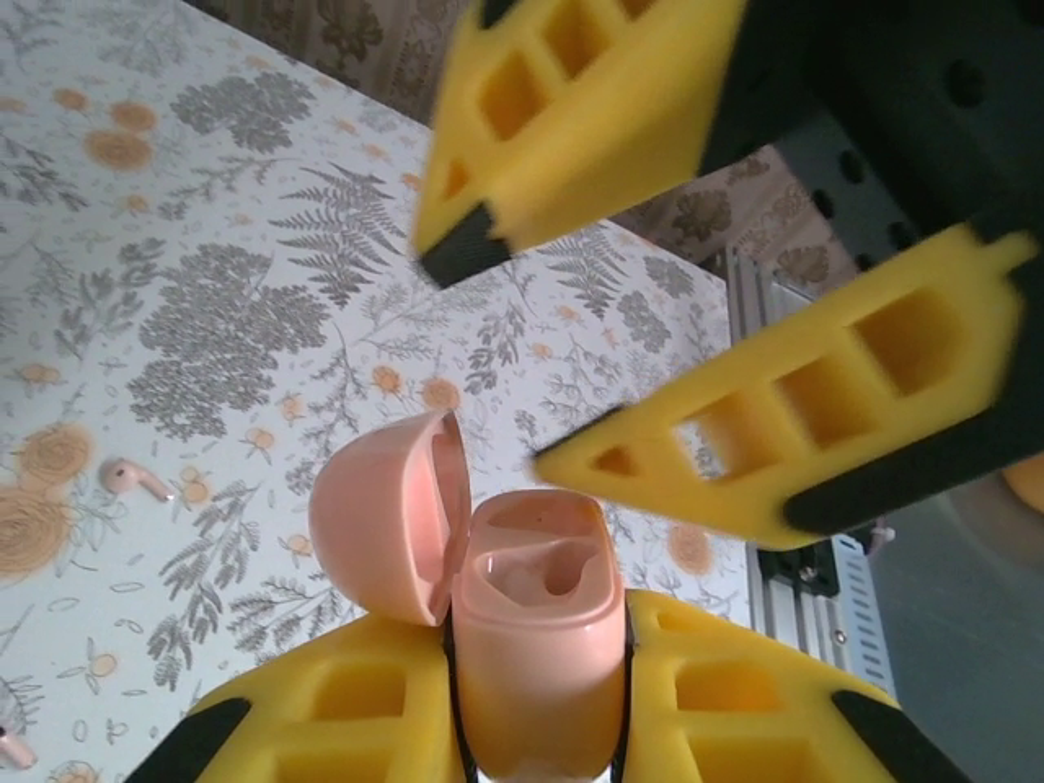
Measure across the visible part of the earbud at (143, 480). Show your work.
True size ≈ 3.4 cm
Edge pixels: (99, 472), (168, 485)
Size in pixels = √((168 - 99)² + (485 - 472)²) = 70 px
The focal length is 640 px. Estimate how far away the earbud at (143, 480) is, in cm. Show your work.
Distance = focal length × true size / size in pixels = 640 × 3.4 / 70 = 31.1 cm
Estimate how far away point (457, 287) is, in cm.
51.2
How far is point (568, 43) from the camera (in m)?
0.093
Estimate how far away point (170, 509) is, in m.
0.327
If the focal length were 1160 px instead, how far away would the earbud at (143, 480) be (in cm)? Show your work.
Distance = focal length × true size / size in pixels = 1160 × 3.4 / 70 = 56.3 cm
